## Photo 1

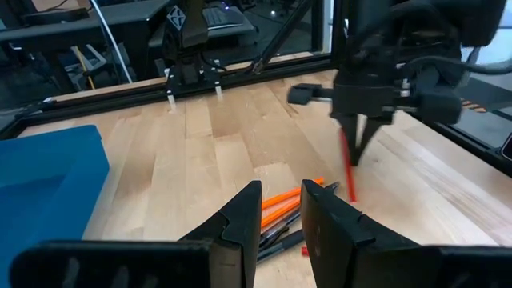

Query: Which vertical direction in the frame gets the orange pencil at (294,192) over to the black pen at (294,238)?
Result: down
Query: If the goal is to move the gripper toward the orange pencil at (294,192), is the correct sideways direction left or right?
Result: right
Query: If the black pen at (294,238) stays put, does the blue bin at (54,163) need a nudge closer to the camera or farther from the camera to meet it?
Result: closer
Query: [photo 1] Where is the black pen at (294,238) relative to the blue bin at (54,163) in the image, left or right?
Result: right
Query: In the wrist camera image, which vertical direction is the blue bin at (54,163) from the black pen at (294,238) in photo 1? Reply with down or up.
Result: up
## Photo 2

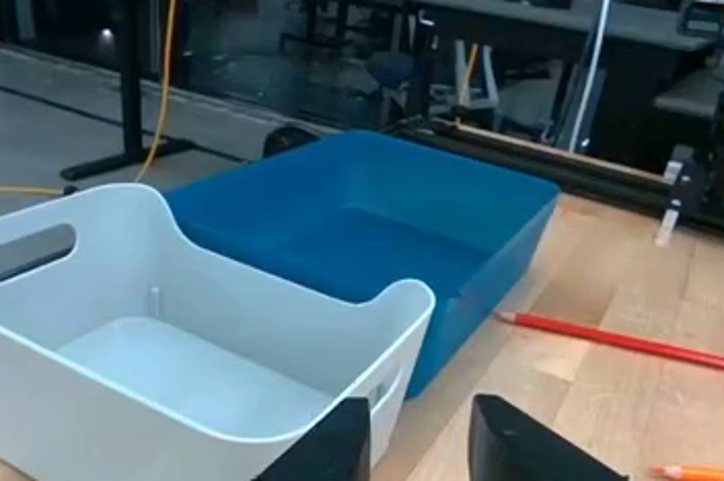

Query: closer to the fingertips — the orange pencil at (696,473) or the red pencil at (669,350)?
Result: orange pencil
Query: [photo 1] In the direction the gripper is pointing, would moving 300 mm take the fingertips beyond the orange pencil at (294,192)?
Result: yep
